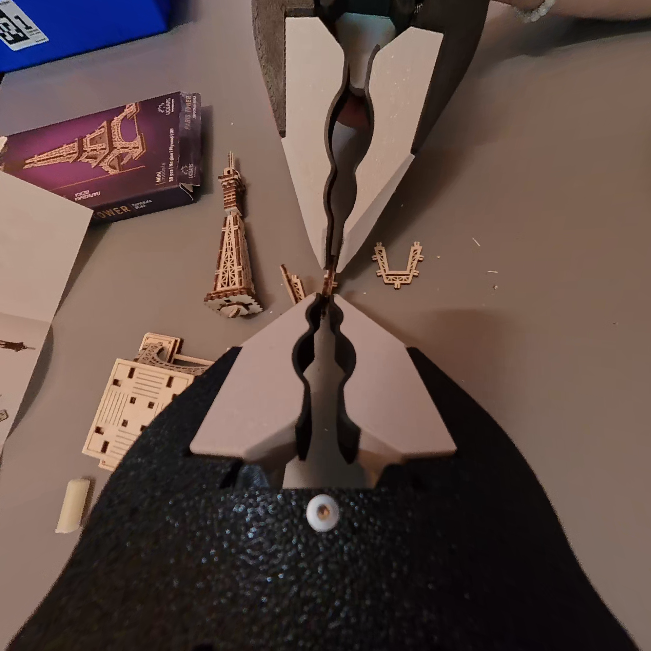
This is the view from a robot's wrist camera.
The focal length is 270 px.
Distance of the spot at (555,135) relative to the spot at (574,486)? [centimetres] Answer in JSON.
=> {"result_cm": 21.0}
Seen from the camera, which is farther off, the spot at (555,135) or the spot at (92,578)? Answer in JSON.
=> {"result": "spot at (555,135)"}
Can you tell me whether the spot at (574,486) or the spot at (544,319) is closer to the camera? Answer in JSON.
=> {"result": "spot at (574,486)"}
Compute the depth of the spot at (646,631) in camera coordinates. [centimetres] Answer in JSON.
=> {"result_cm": 11.6}
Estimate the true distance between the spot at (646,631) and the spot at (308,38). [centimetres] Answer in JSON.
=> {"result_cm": 28.5}
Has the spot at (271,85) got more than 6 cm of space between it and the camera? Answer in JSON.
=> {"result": true}
